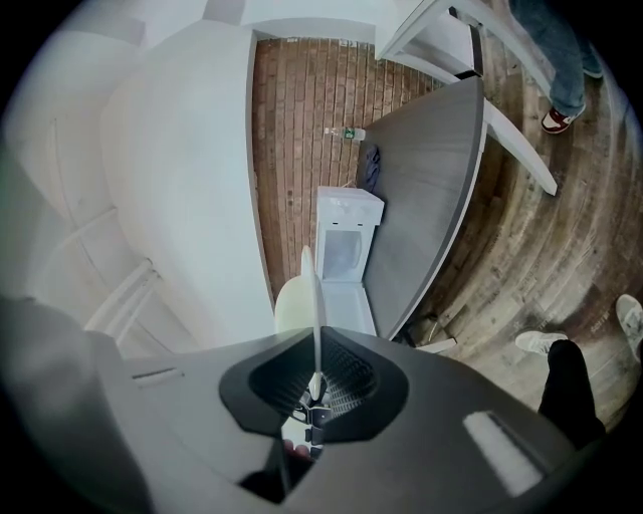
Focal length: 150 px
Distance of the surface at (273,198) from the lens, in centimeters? ~100.7 centimeters
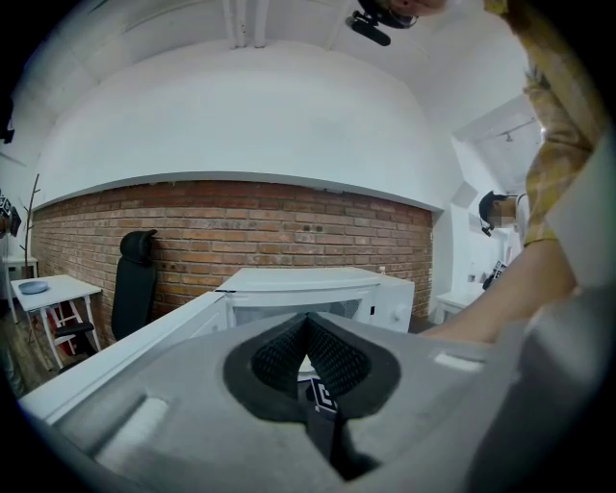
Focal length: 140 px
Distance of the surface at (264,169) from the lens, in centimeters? ~61.7 centimeters
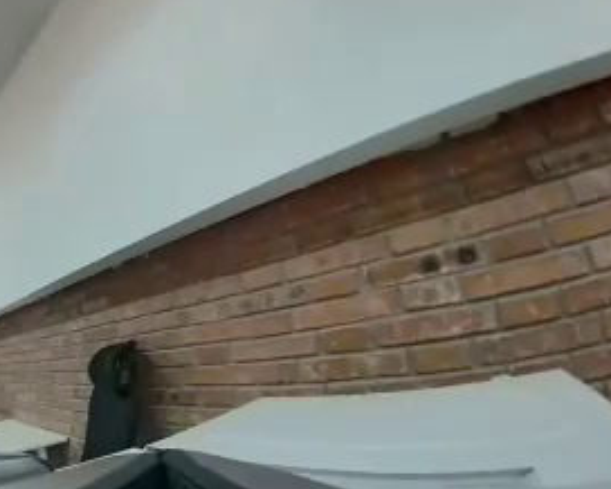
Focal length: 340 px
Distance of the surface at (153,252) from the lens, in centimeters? ~102.8 centimeters
